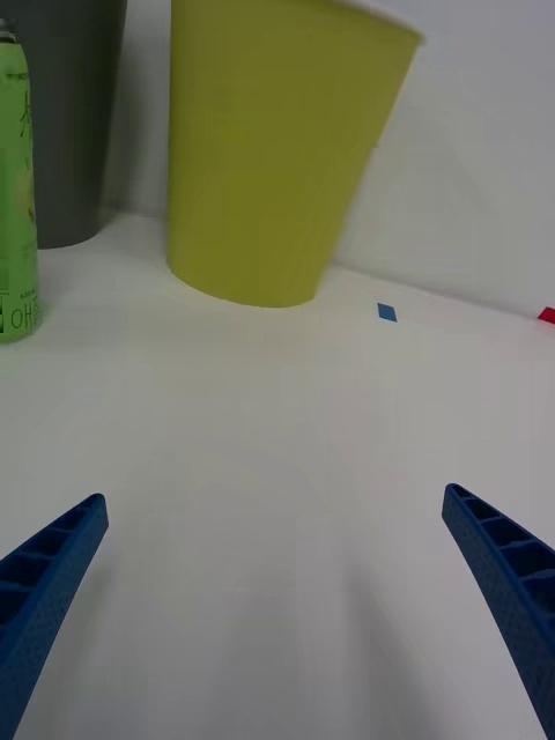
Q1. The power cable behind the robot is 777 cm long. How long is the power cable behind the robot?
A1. 777 cm

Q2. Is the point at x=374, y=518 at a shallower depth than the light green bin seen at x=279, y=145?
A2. yep

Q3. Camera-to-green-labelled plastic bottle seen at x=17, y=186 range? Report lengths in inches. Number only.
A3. 9.5

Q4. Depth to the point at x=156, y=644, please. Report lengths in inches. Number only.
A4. 6.5

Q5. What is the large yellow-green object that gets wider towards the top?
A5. It looks like a bin or a cup.

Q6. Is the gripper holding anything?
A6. No, there is nothing between its two fingers.

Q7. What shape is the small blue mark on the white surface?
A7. Roughly a square

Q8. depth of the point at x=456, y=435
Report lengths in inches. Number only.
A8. 12.8

